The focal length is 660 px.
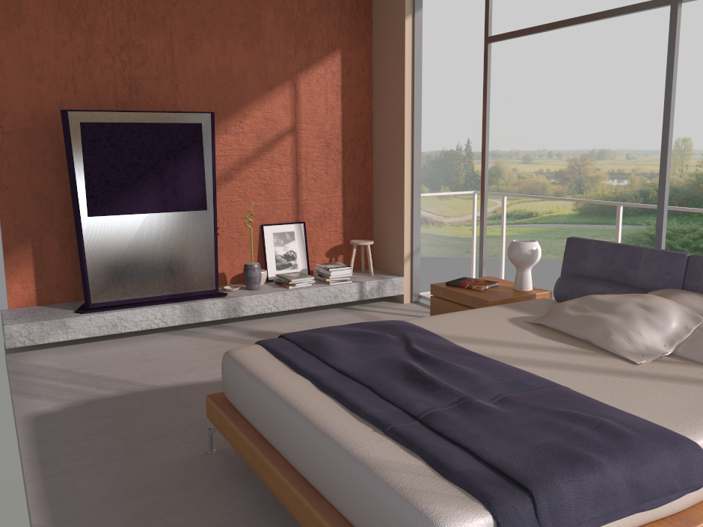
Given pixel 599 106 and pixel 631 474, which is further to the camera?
pixel 599 106

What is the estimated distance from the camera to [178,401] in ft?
13.5

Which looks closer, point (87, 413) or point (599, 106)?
point (87, 413)

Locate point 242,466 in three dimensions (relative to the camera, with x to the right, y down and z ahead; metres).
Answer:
(-0.54, 1.00, 3.27)

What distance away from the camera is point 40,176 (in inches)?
210

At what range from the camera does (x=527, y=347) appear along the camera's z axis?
3.26m

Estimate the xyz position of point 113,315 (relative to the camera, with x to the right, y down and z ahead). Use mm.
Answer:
(-1889, 415, 5232)

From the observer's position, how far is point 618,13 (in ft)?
14.2

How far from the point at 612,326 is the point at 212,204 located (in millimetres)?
3530

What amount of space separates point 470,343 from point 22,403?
109 inches

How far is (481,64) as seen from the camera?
22155 millimetres

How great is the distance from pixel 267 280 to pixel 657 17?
19657 mm

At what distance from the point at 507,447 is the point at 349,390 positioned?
739mm

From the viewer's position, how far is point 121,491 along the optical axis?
303 centimetres

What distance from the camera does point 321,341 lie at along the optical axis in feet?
10.5

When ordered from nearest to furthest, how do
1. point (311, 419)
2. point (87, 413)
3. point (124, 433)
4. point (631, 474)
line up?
point (631, 474)
point (311, 419)
point (124, 433)
point (87, 413)

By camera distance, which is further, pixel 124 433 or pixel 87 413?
pixel 87 413

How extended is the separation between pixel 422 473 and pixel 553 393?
83cm

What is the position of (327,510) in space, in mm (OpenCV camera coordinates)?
(-84, 854, 2298)

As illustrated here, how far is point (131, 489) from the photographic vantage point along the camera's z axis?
10.00 ft

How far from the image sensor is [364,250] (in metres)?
6.98

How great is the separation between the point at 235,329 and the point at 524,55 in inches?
747

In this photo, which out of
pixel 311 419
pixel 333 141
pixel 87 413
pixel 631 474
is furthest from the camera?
pixel 333 141
